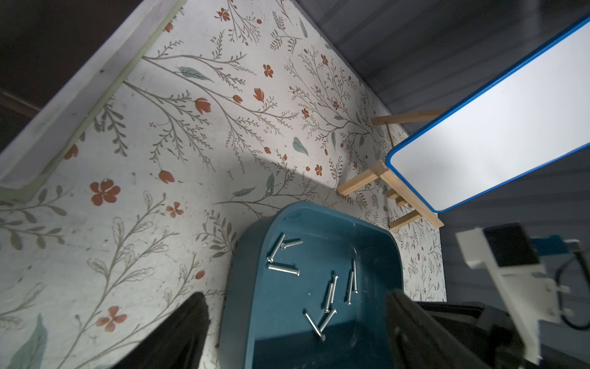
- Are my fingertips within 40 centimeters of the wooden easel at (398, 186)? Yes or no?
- Yes.
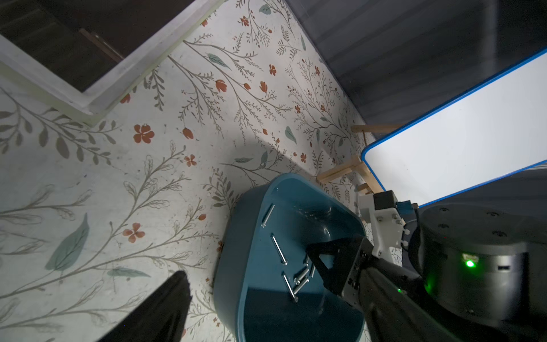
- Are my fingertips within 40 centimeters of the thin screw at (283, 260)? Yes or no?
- Yes.
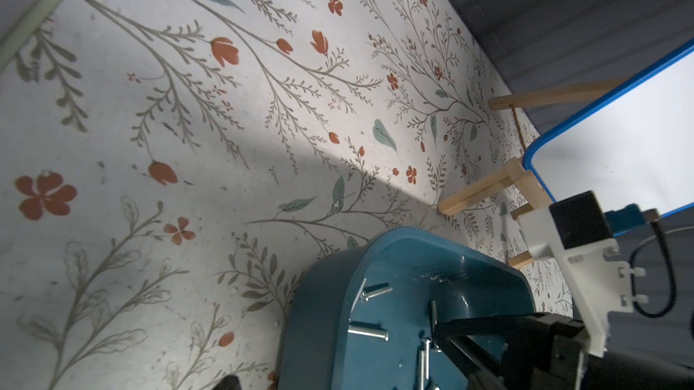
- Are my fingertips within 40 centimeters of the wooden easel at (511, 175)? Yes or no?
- Yes.
